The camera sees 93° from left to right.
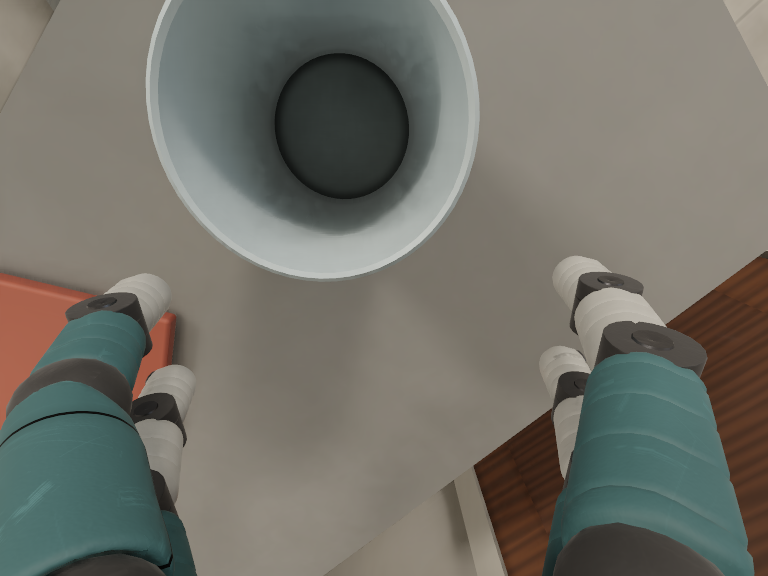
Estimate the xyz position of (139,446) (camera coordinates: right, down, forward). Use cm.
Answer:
(-4.0, 2.6, 6.0)

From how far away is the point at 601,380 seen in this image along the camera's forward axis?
0.223ft

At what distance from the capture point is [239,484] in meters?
0.318

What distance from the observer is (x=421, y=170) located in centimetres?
15.6

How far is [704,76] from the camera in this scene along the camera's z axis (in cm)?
20.8

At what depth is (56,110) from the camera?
202 mm

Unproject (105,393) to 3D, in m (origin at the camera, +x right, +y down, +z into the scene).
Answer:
(-0.054, 0.020, 0.071)

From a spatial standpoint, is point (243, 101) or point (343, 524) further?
point (343, 524)

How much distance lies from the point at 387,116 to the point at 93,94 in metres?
0.160

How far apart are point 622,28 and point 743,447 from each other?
32.79 inches

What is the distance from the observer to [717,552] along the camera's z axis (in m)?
0.039

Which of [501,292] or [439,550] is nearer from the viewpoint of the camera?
[501,292]

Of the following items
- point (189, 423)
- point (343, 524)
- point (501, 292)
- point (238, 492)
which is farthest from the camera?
point (343, 524)

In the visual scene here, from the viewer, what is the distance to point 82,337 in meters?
0.082

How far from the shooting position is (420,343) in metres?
0.270

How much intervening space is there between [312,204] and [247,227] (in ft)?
0.228

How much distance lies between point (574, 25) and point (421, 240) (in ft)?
0.575

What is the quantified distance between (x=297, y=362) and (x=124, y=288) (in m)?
0.172

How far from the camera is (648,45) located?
0.660 feet

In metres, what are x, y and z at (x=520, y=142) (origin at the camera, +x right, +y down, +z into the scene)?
(0.081, -0.086, 0.218)

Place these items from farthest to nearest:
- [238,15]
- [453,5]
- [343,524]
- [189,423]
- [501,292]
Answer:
[343,524] → [189,423] → [501,292] → [453,5] → [238,15]

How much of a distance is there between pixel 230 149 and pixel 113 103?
117mm

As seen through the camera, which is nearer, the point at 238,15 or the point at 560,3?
the point at 238,15
